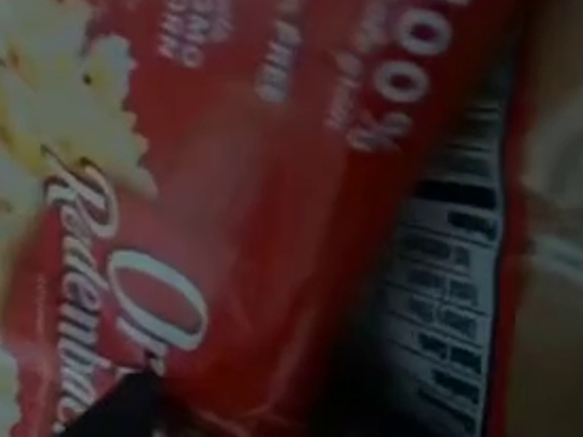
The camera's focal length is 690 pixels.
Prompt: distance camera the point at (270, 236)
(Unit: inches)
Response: The camera is 3.3 inches from the point at (270, 236).

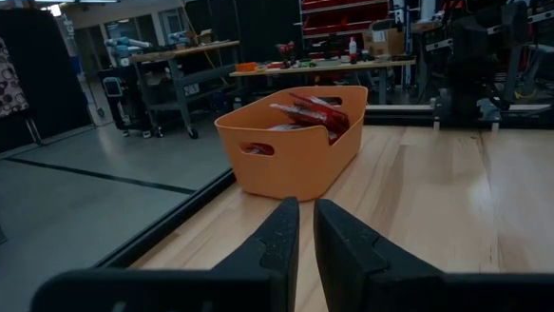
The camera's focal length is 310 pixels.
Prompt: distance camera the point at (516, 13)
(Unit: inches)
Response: The camera is 16.9 inches from the point at (516, 13).

